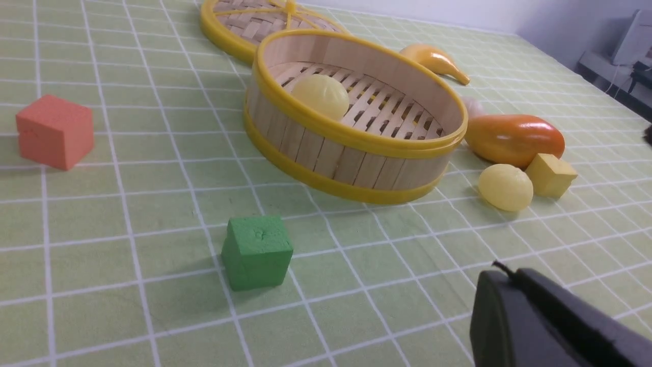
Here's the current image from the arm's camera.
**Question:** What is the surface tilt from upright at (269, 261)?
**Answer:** 4 degrees

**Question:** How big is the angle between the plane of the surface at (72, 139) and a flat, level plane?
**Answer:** 88 degrees

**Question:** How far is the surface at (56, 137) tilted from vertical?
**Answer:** 1 degree

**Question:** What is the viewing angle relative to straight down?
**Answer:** 54 degrees

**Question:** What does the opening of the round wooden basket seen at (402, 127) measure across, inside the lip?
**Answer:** 0.206 meters

